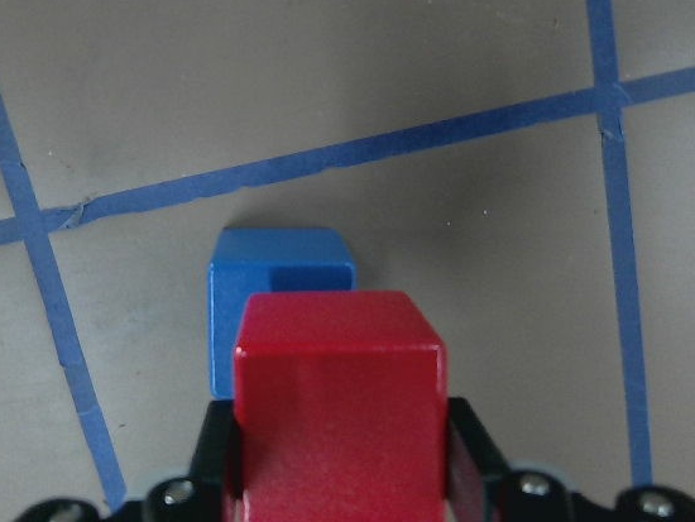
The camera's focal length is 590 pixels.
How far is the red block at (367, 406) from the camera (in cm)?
14.3
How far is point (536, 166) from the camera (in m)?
0.238
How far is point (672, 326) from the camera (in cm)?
25.5
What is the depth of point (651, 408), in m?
0.264
